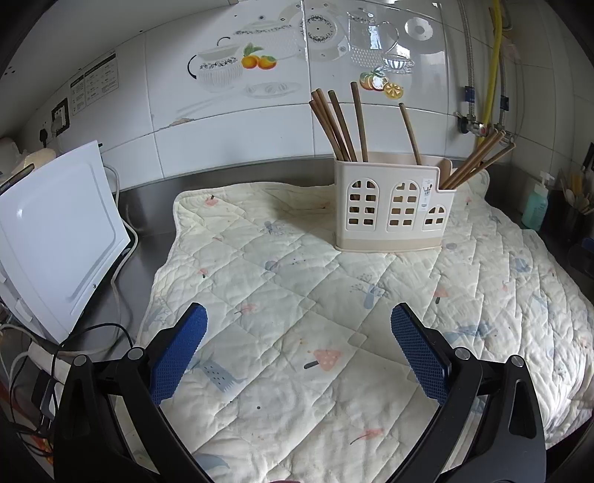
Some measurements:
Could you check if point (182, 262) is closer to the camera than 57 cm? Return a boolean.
true
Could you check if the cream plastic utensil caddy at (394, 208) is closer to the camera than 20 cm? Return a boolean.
false
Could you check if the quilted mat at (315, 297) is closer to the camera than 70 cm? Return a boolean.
true
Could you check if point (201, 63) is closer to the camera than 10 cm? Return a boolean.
false
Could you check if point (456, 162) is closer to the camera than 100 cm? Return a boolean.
true
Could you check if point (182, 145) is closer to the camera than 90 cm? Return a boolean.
true
